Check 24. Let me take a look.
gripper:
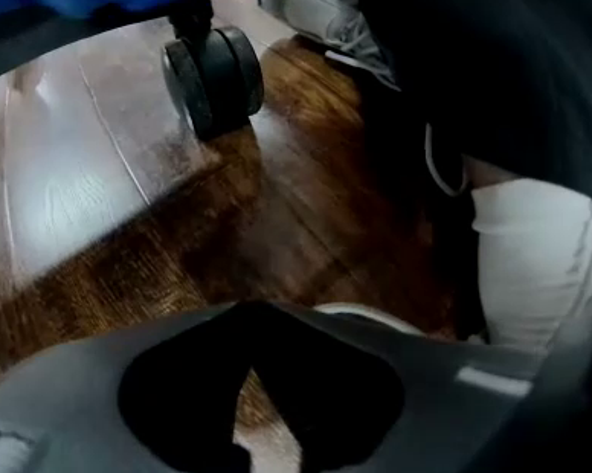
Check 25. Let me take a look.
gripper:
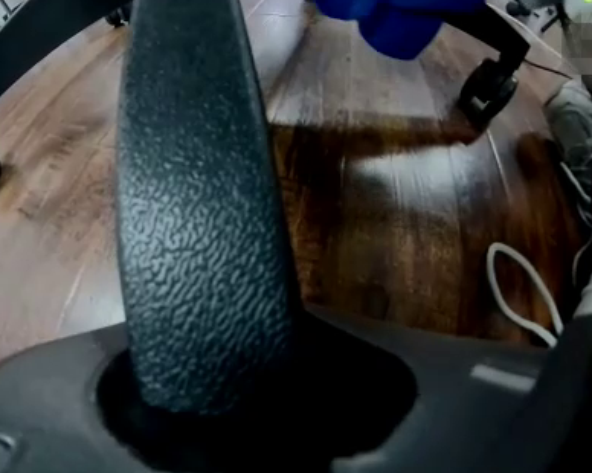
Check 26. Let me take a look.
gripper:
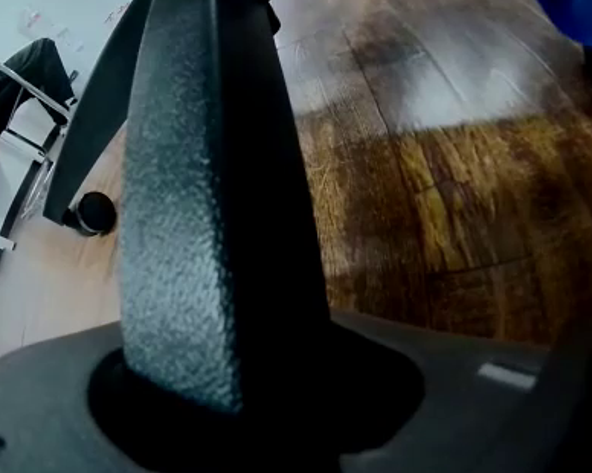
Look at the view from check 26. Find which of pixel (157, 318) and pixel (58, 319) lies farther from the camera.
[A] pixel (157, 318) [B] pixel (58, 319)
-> [B]
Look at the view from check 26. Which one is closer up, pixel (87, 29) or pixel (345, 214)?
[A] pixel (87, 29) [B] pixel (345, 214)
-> [B]
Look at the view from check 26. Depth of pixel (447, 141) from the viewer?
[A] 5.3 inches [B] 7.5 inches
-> [A]
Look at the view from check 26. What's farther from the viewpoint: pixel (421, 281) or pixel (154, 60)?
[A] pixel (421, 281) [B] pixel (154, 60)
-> [A]
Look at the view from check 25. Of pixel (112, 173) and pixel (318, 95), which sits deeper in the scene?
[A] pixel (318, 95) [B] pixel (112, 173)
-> [A]
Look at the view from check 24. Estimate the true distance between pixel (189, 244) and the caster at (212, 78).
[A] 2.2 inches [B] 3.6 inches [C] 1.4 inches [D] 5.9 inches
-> [B]
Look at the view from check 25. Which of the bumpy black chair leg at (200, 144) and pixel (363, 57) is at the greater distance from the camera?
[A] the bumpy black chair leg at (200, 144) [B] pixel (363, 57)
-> [B]
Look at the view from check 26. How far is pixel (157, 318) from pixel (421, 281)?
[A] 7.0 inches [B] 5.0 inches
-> [B]
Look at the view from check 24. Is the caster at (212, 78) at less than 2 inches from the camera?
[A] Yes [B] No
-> [B]
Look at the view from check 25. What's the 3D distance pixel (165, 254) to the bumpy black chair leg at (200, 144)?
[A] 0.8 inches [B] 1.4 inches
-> [B]
